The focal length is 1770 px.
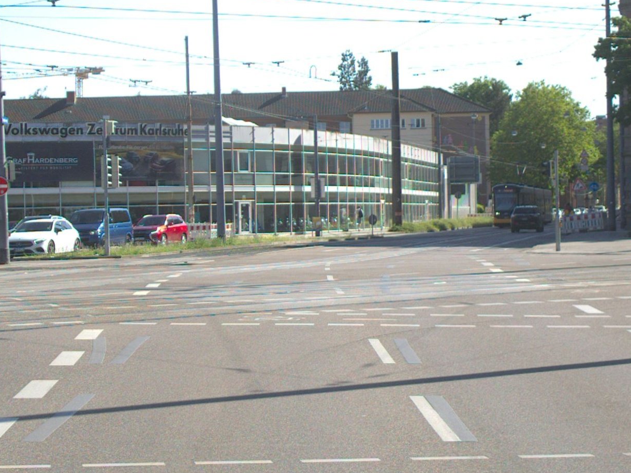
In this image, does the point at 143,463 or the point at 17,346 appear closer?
the point at 143,463

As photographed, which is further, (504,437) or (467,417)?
(467,417)

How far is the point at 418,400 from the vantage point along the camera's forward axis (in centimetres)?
1498

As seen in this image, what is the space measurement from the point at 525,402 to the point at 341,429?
2420mm

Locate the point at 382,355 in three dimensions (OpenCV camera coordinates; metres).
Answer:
(0.73, 1.28, 19.21)

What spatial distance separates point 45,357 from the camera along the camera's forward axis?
61.6 feet

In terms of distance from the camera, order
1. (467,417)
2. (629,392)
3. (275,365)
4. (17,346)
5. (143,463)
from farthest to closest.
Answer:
1. (17,346)
2. (275,365)
3. (629,392)
4. (467,417)
5. (143,463)

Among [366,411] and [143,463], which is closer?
[143,463]

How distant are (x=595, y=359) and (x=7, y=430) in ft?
26.5

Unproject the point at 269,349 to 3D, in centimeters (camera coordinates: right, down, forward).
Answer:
(-51, 124, 1964)

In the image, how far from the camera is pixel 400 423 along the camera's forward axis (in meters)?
13.5

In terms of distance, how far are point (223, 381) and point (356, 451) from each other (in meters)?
4.89

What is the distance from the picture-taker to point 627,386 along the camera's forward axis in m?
16.2

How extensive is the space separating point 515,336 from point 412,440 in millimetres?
9539

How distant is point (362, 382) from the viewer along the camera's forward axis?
649 inches

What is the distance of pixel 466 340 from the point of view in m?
21.2

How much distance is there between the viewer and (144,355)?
18.9 metres

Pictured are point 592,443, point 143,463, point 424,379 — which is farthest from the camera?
point 424,379

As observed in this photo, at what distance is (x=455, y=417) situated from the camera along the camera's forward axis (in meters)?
13.8

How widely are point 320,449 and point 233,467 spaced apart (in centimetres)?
111

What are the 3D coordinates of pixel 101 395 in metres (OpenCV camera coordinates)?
(-1.85, 1.37, 15.32)

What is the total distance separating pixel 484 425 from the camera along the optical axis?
13.5 meters

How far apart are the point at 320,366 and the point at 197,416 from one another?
453 centimetres
